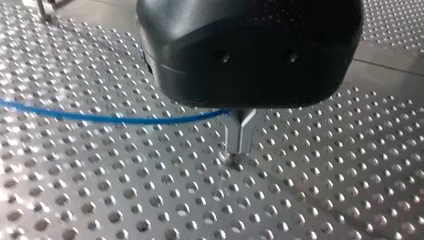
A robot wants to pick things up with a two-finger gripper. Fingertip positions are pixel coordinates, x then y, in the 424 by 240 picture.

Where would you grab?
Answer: [[175, 145], [195, 110]]

